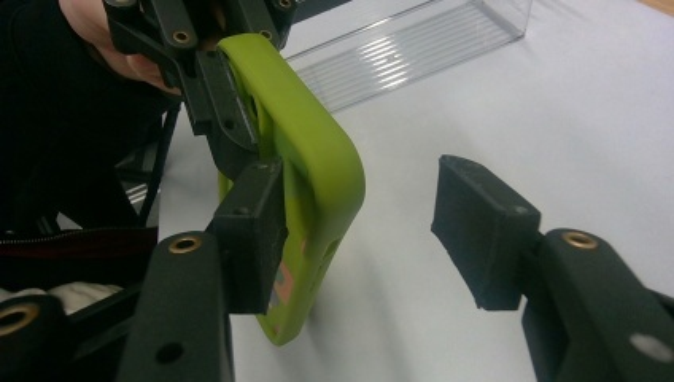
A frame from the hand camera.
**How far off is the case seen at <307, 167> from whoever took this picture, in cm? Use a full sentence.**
From the lens, the case seen at <307, 167> is about 9.4cm away.

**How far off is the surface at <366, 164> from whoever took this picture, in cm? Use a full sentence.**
From the lens, the surface at <366, 164> is about 29.6cm away.

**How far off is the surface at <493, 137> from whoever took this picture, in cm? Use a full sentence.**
From the lens, the surface at <493, 137> is about 27.8cm away.

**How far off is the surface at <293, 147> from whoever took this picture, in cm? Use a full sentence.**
From the lens, the surface at <293, 147> is about 9.9cm away.

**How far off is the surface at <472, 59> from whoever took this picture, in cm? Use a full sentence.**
From the lens, the surface at <472, 59> is about 33.9cm away.

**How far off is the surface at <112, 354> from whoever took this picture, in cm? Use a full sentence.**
From the lens, the surface at <112, 354> is about 6.1cm away.

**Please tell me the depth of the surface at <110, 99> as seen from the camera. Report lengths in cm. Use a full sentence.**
Looking through the camera, the surface at <110, 99> is about 24.5cm away.

